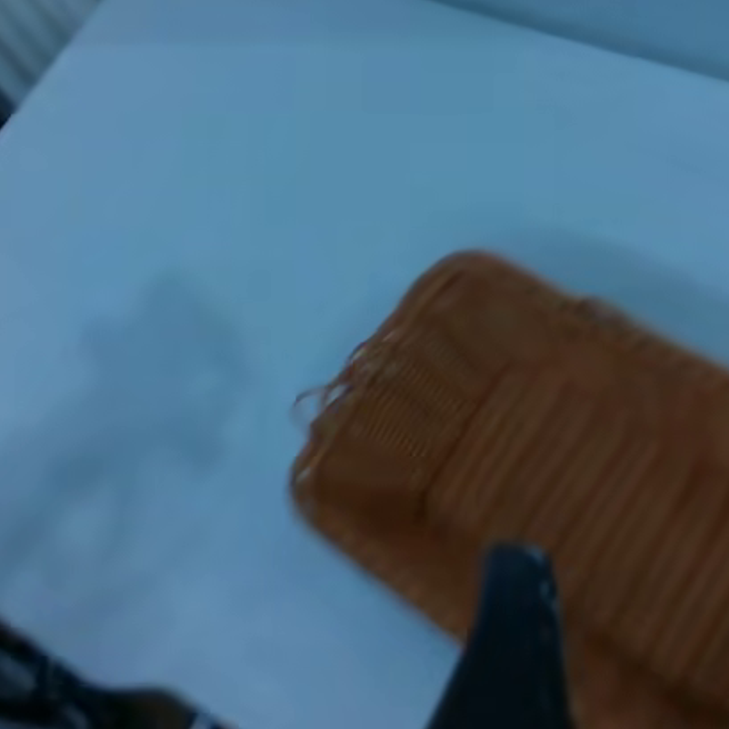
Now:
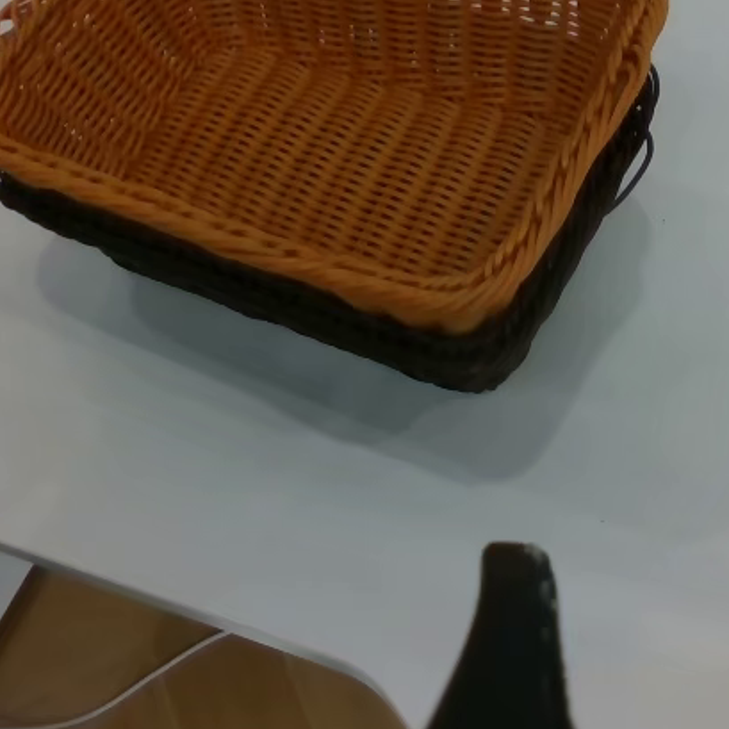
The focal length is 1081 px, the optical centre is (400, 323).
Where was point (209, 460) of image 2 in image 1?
out of view
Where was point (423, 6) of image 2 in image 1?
[702, 408]
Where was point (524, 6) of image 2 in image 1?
out of view
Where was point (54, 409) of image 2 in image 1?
[356, 693]
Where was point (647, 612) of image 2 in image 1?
out of view
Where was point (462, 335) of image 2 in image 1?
out of view
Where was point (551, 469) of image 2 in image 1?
out of view
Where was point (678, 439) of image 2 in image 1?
out of view
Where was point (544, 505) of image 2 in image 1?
out of view
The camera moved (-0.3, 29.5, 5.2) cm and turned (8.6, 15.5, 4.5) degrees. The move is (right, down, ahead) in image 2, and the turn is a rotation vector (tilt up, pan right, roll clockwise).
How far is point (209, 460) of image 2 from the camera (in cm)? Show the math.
In image 1: out of view, so can't triangulate
Depth ~ 53.4 cm
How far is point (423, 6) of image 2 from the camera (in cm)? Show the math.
In image 1: (702, 408)
Lens distortion: small
Without the rotation = (702, 408) rotated by (-8.6, -15.5, -4.5) degrees = (417, 556)
Parallax in y = 556 - 6 = 550 px
Pixels from centre = 556 - 323 = 233 px
Depth = (focal length * move down - pixels from centre * move ahead) / parallax = (1081 * 29.5 - 233 * 5.2) / 550 = (31889.5 - 1211.6) / 550 = 30677.9 / 550 = 55.8 cm
